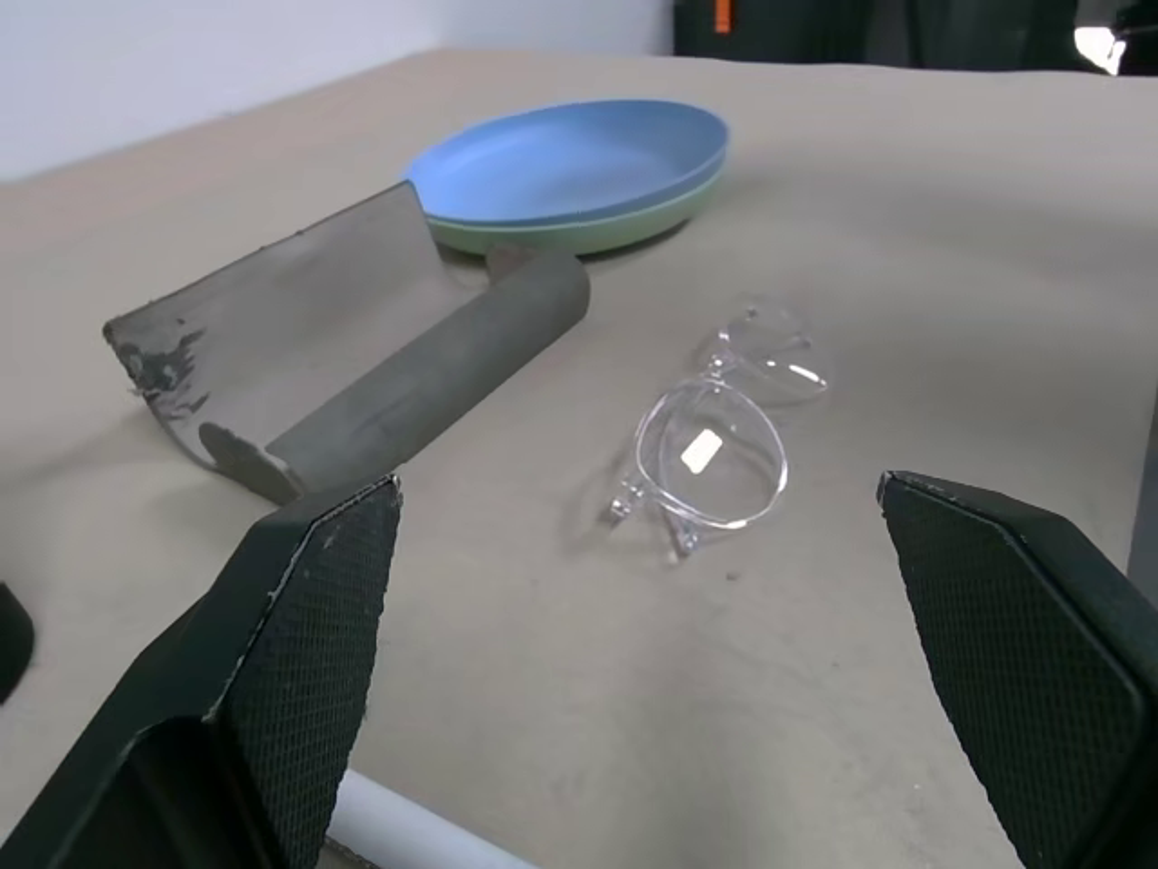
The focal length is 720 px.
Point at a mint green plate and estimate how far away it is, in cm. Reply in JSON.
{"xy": [608, 234], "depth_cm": 35.5}
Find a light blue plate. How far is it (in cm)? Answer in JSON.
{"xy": [581, 162], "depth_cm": 45.8}
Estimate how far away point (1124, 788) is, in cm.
5.9
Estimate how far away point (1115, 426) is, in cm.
22.1
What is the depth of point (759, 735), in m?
0.153
